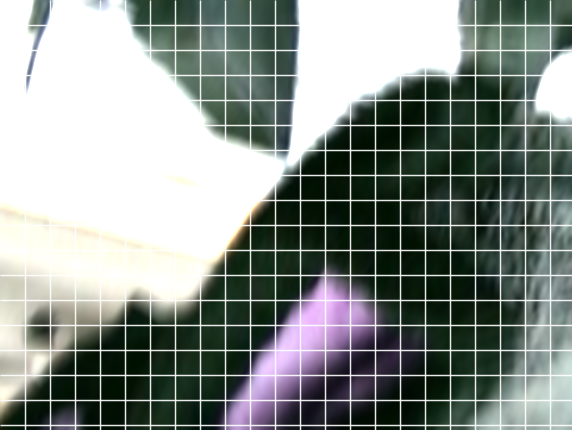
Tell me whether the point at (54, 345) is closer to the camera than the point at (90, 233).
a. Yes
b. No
b
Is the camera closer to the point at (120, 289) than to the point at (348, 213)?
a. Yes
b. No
b
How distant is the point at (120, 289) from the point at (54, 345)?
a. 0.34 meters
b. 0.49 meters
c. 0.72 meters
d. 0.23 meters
d
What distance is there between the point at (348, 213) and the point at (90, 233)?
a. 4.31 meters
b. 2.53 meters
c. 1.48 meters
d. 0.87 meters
c
